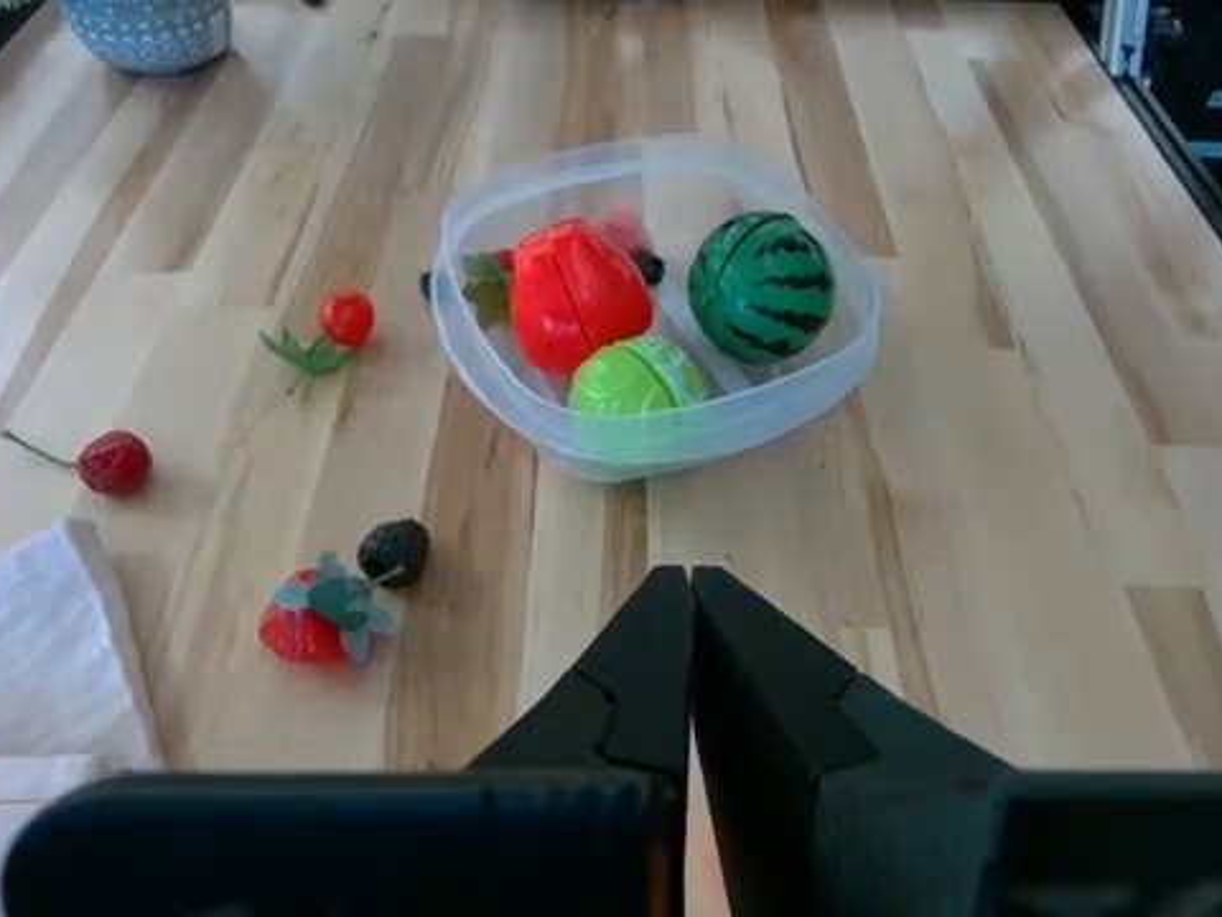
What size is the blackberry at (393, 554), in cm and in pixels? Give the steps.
Physical span ≈ 2.5 cm
Edges: (357, 554), (428, 554)
Span in pixels = 428 - 357 = 71 px
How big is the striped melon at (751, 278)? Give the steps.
Physical span ≈ 6.1 cm
Edges: (709, 235), (813, 340)
Span in pixels = √((813 - 709)² + (340 - 235)²) = 148 px
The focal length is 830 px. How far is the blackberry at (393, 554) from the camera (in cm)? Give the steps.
Distance = focal length × physical span / span in pixels = 830 × 2.5 / 71 = 29.2 cm
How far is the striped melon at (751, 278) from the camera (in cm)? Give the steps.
Distance = focal length × physical span / span in pixels = 830 × 6.1 / 148 = 34.2 cm
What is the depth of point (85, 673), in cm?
27.0
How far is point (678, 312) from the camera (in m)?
0.398
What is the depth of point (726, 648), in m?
0.081
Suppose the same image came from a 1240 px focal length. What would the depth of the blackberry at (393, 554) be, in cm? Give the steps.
Distance = focal length × physical span / span in pixels = 1240 × 2.5 / 71 = 43.7 cm
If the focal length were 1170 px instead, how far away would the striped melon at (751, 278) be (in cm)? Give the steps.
Distance = focal length × physical span / span in pixels = 1170 × 6.1 / 148 = 48.2 cm
